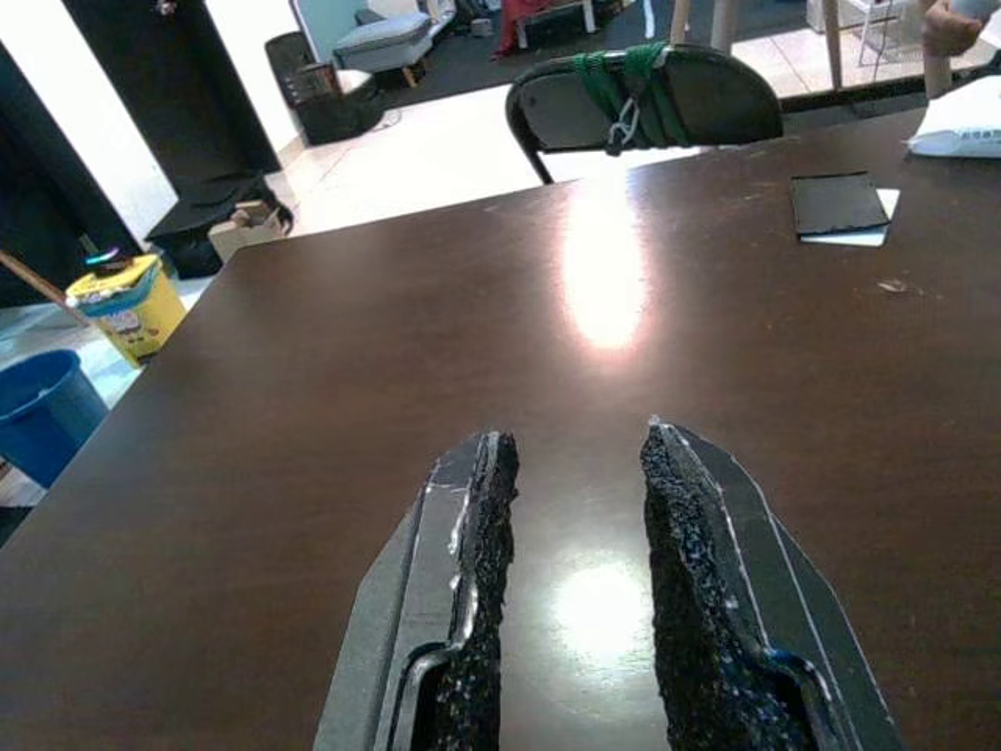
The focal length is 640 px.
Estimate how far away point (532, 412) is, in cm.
36.9
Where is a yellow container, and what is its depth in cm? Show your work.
Pixel: (133, 304)
Opposite edges: (101, 330), (162, 271)
Size in pixels = √((162 − 101)² + (330 − 271)²) = 85 px
True size ≈ 19.8 cm
Depth = focal length × true size ÷ size in pixels = 640 × 19.8 ÷ 85 = 149.1 cm
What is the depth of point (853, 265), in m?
0.405
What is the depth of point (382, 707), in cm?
6.2
